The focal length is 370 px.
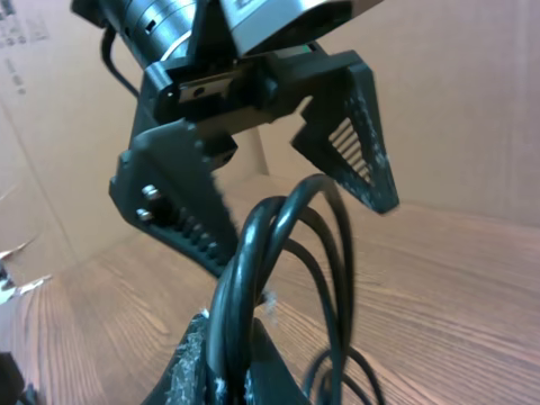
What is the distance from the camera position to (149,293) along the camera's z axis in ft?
2.301

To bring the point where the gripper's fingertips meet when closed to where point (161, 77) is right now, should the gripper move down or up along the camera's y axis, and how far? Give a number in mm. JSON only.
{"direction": "up", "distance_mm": 84}

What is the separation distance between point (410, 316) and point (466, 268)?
13.2 centimetres

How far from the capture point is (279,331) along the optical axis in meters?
0.529

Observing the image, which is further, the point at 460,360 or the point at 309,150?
the point at 460,360

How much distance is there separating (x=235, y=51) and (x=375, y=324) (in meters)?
0.439

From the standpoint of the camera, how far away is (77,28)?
802 millimetres

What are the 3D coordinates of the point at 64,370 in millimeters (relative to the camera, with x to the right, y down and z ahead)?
(-325, 267, 550)

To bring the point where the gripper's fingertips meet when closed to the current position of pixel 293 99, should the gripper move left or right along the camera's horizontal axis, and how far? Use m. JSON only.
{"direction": "right", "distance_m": 0.020}

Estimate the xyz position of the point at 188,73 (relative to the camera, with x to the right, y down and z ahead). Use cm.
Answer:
(-3.4, -5.4, 14.9)

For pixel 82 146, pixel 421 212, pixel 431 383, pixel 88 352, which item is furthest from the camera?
pixel 82 146

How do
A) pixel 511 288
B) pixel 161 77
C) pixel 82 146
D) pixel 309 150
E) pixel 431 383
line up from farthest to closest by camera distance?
pixel 82 146 > pixel 511 288 > pixel 431 383 > pixel 309 150 > pixel 161 77

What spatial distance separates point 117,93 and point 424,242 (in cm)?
76.5

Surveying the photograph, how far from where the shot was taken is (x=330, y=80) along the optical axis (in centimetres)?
19.6

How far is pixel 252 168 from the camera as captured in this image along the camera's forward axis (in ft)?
3.873

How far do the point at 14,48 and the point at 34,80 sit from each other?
0.233ft

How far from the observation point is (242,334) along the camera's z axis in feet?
0.238

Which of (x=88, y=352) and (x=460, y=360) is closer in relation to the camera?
(x=460, y=360)

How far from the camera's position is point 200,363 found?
0.219 ft

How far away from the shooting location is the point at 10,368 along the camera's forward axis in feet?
1.160

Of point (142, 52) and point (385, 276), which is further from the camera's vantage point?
point (385, 276)

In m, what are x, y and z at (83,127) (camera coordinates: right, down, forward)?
(-0.450, -0.181, 0.844)

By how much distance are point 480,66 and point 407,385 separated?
476mm

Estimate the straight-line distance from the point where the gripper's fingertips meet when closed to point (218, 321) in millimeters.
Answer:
23

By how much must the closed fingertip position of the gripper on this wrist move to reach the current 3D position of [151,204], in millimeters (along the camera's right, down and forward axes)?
(-43, -34, 58)

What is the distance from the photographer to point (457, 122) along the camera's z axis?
647 millimetres

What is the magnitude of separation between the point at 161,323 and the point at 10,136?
543 mm
